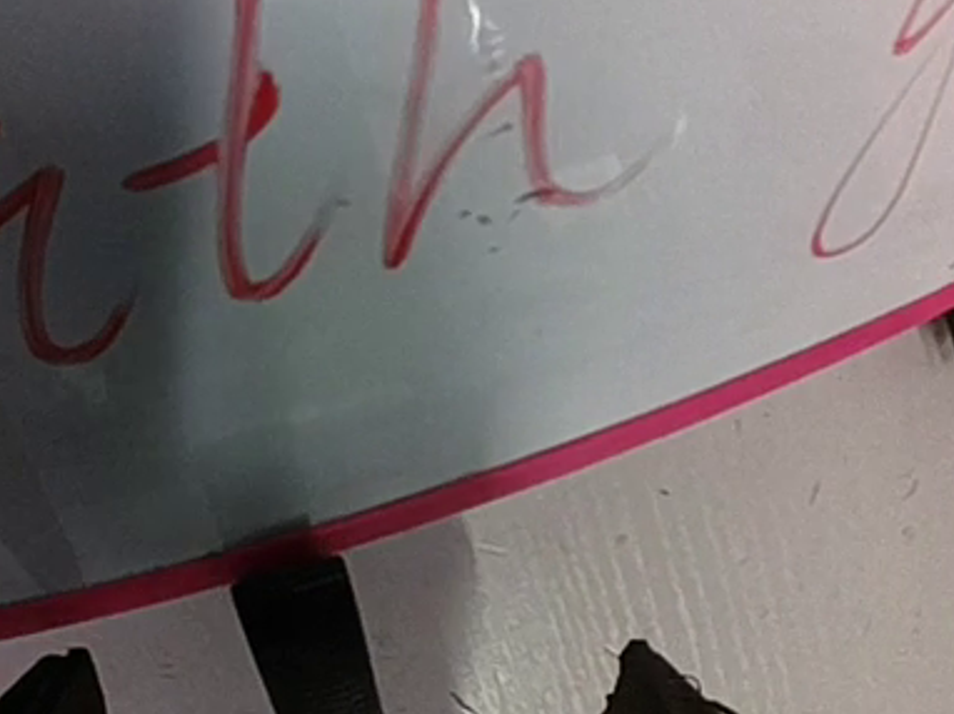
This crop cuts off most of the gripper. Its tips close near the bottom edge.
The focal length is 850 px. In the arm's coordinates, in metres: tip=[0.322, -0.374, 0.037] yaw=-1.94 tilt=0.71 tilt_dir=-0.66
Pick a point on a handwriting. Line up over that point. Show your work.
Handwriting: pixel (935, 11)
Going straight down, the gripper lands at: (362, 693)
Gap right in the image ≈ 0.064 m
Gap up in the image ≈ 0.079 m
Image right, in the arm's axes = (cos(yaw), sin(yaw)) = (cos(-1.94), sin(-1.94)) = (-0.361, -0.933)
Image up, in the arm's axes = (-sin(yaw), cos(yaw)) = (0.933, -0.361)
Move = gap right × image right + gap up × image up = 0.064 × (-0.361, -0.933) + 0.079 × (0.933, -0.361) = (0.051, -0.088) m
New position = tip + move = (0.322, -0.374) + (0.051, -0.088) = (0.373, -0.462) m
Length of the move = √(0.051² + (-0.088)²) = 0.102 m
Lined up before moving (within 0.02 m)? 0.102 ≥ 0.02, so no
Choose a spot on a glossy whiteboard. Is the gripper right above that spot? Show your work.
Glossy whiteboard: pixel (178, 123)
Going straight down, the gripper lands at: (362, 693)
Gap right in the image ≈ -0.024 m
Gap up in the image ≈ 0.054 m
Image right, in the arm's axes = (cos(yaw), sin(yaw)) = (cos(-1.94), sin(-1.94)) = (-0.361, -0.933)
Image up, in the arm's axes = (-sin(yaw), cos(yaw)) = (0.933, -0.361)
Move = gap right × image right + gap up × image up = -0.024 × (-0.361, -0.933) + 0.054 × (0.933, -0.361) = (0.059, 0.003) m
New position = tip + move = (0.322, -0.374) + (0.059, 0.003) = (0.381, -0.371) m
Length of the move = √(0.059² + 0.003²) = 0.059 m
Lined up (within 0.02 m)? 0.059 ≥ 0.02, so no
